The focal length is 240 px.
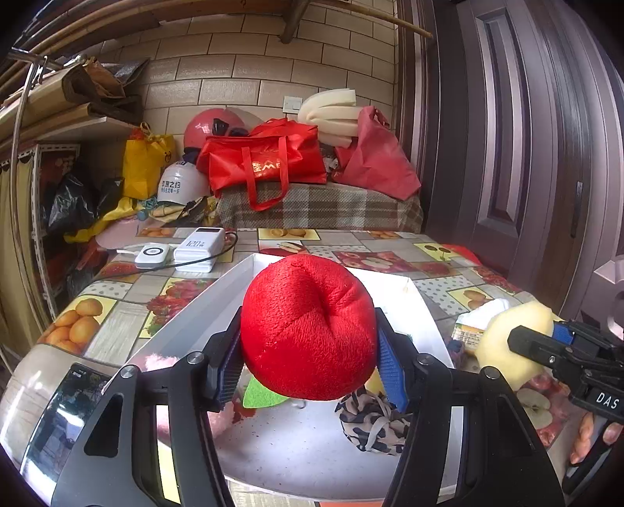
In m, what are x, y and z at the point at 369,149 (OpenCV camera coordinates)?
(0.206, -0.360, 0.748)

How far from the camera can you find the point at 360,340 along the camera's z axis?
0.089 meters

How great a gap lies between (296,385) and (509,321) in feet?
0.555

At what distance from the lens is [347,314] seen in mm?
96

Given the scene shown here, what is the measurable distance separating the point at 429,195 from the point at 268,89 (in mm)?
837

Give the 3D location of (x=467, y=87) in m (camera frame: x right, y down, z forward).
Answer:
(0.705, -0.749, 0.695)

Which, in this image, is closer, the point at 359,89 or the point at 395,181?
the point at 395,181

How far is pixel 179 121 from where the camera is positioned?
0.840m

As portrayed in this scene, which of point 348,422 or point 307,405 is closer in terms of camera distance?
point 348,422

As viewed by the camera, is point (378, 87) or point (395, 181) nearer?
point (395, 181)

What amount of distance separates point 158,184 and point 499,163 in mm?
1283

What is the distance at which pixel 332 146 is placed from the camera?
884 mm

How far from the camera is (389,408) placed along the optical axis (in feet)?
0.432

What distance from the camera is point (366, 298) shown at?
0.107 meters

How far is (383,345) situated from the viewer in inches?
3.55

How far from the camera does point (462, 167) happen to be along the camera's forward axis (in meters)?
0.819

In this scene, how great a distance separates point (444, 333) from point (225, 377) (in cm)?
30.5

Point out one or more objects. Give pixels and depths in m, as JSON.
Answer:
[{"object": "brick wall", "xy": [242, 74], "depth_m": 0.834}, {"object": "fruit-print tablecloth", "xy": [390, 250], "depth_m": 0.588}, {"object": "white tray", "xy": [425, 312], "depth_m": 0.253}]
